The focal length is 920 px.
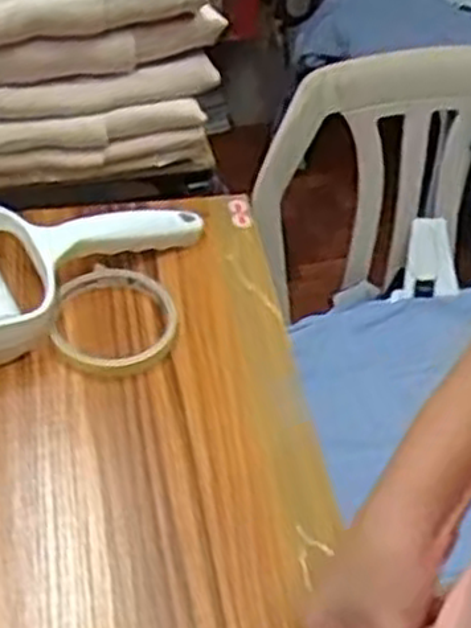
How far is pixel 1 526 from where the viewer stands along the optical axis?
20.11 inches

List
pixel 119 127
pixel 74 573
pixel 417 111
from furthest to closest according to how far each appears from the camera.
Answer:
pixel 417 111
pixel 119 127
pixel 74 573

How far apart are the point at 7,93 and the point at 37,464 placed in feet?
0.84

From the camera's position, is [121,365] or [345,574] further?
[121,365]

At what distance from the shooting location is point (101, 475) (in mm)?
533

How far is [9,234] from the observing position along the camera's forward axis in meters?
0.64

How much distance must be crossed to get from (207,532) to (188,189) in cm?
30.3

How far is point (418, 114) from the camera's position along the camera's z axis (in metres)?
1.08

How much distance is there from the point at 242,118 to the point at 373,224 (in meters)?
1.25

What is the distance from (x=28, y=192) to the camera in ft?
2.19

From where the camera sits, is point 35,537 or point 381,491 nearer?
point 381,491

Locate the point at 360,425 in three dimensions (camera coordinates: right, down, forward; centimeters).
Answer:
(14.3, 12.8, 106.5)

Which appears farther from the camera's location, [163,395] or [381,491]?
[163,395]

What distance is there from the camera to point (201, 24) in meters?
0.64

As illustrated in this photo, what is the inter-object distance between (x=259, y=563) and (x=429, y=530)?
0.11m

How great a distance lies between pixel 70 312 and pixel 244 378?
12.8 centimetres

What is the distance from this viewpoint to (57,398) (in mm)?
569

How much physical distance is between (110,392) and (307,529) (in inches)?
5.89

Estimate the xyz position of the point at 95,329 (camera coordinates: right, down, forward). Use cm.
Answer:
(-9.6, 1.1, 62.4)

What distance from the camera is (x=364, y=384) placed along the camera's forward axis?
1110 mm

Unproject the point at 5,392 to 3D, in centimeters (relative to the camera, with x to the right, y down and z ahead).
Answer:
(-14.5, 4.9, 57.4)

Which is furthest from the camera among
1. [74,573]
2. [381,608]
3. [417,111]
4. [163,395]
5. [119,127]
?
[417,111]

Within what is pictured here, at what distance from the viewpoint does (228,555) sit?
1.663 ft
